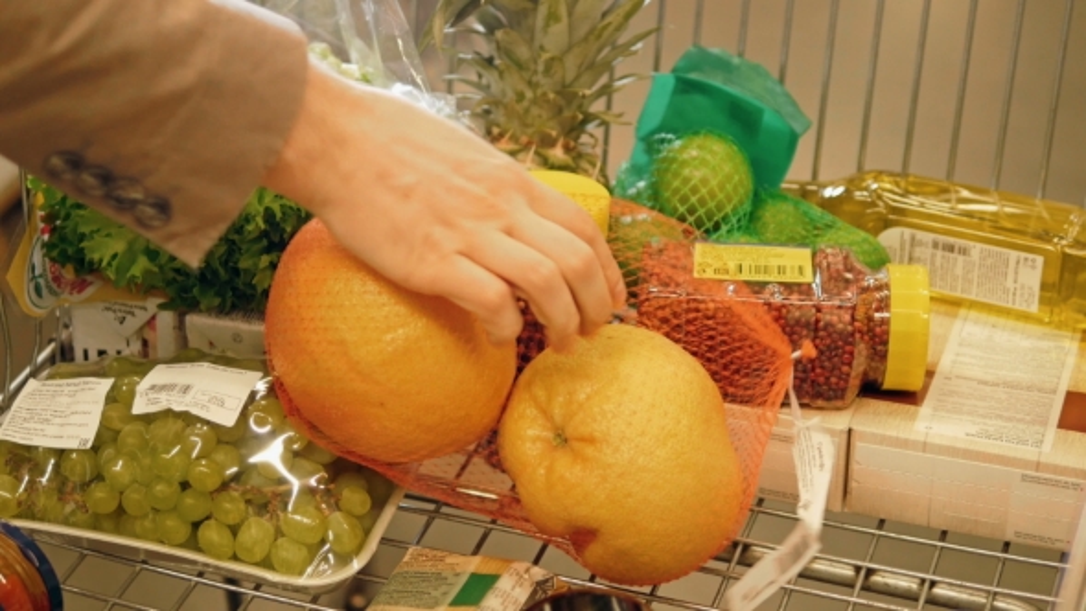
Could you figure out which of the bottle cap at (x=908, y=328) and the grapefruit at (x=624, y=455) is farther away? bottle cap
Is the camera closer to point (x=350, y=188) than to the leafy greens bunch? Yep.
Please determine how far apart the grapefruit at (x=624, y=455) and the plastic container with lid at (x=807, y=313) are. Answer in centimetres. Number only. 17.8
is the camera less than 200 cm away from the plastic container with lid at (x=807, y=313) Yep.
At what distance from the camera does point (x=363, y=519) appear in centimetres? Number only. 95.2
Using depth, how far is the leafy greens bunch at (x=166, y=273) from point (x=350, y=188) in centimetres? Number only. 24.3
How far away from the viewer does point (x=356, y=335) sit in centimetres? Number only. 88.4
